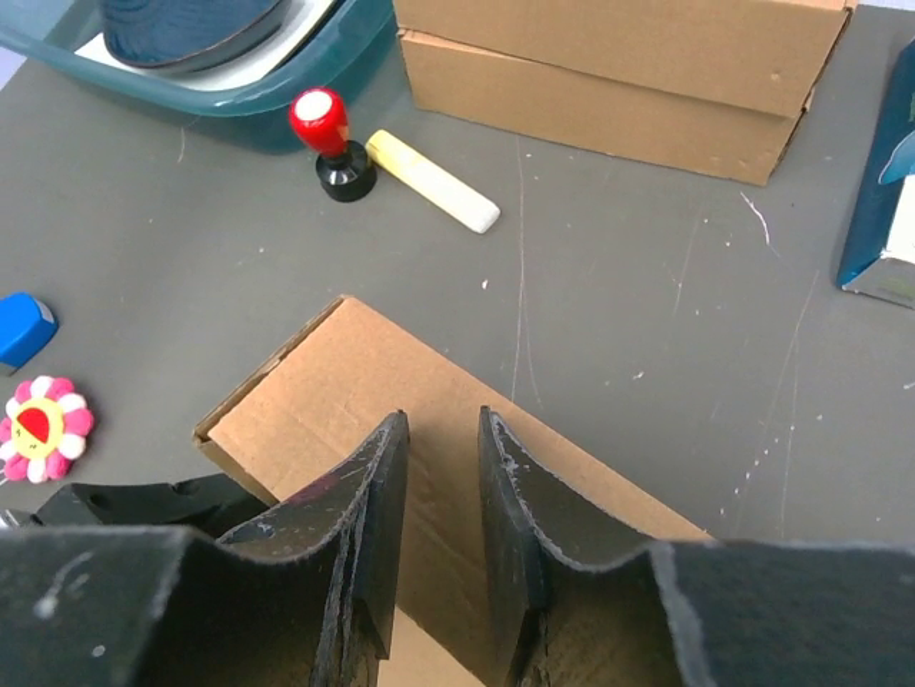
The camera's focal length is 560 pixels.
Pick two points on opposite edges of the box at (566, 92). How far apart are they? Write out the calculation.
Physical size ≈ 25.8 cm
Edge pixels: (413, 92), (811, 92)
Size in pixels = 811 - 413 = 398 px
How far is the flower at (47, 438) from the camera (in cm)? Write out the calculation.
Physical size ≈ 6.8 cm
Edge pixels: (47, 377), (47, 480)
Size in pixels = 480 - 377 = 103 px
Depth = focal length * physical size / size in pixels = 560 * 6.8 / 103 = 37.0 cm
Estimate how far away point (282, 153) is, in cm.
43.7
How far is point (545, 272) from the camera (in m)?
0.365
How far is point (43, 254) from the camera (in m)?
0.441
